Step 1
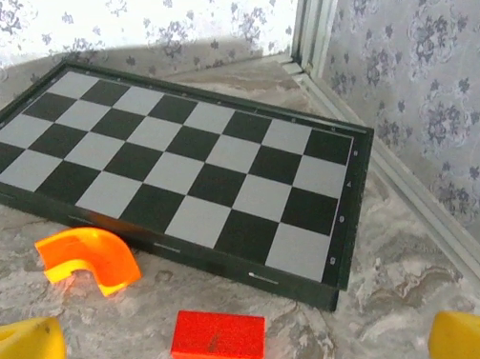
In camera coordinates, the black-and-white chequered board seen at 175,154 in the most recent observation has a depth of 13.3 inches.
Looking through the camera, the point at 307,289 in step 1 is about 10.4 inches away.
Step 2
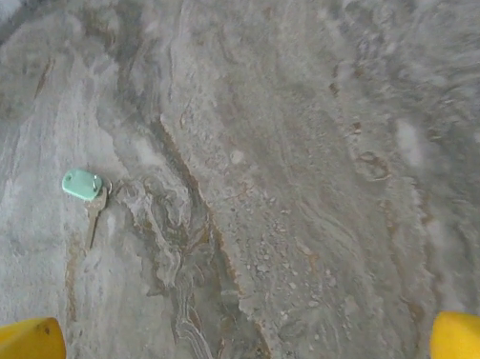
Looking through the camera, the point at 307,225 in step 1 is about 11.3 inches away.
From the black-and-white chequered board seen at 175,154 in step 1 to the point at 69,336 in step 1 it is 6.6 inches.
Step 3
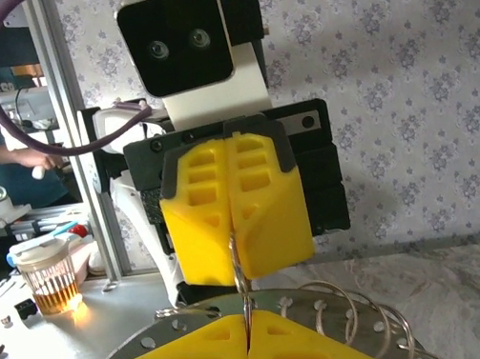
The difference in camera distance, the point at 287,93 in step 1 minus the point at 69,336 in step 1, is 8.1 inches.
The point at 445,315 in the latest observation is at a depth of 20.4 inches.
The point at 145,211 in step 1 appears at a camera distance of 11.6 inches.
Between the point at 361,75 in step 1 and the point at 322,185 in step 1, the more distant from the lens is the point at 361,75 in step 1.
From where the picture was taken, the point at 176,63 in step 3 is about 6.5 inches away.
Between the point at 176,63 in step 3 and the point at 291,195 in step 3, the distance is 3.2 inches.
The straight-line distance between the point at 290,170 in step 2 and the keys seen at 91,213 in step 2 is 6.7 inches.
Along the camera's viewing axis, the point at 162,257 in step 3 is 17.8 inches out.
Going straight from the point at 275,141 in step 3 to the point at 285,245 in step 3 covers 1.8 inches.
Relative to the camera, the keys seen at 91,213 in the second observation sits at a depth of 12.1 inches.
